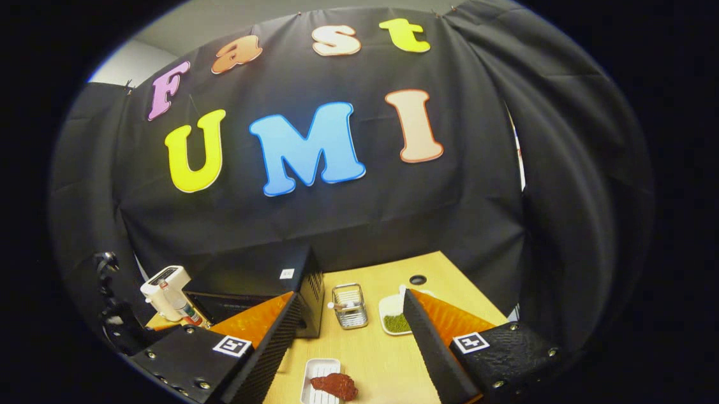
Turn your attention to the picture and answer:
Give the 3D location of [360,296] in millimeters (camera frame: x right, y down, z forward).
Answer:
(6, 283, 485)

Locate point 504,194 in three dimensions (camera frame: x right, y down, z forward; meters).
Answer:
(0.585, -0.041, 0.669)

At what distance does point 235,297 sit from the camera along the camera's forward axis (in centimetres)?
33.3

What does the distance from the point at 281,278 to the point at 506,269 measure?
891 mm

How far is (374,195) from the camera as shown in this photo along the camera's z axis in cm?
66.5

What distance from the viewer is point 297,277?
39.6cm

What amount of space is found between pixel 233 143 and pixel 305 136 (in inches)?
10.40

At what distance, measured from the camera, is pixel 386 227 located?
2.253 feet

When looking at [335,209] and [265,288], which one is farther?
[335,209]

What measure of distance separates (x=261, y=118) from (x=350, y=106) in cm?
30.3

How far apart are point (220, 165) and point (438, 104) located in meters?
0.815

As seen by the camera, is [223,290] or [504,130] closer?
[223,290]

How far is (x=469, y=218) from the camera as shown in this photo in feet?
2.289

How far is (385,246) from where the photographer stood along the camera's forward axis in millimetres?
700

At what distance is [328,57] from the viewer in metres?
0.561

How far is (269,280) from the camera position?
15.16 inches

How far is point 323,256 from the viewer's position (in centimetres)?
68.7

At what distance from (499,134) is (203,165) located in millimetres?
1121

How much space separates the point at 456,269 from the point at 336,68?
0.884 meters

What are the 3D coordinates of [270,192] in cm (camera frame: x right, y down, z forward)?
(-29.6, -3.7, 63.6)

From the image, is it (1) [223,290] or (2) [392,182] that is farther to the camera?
(2) [392,182]
